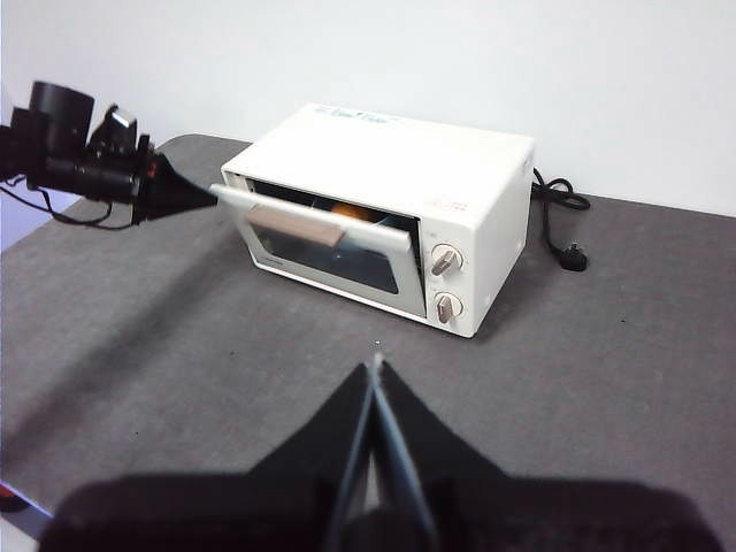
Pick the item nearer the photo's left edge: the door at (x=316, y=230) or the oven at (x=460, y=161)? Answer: The door
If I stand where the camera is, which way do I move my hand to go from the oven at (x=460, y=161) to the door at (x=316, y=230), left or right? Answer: Left
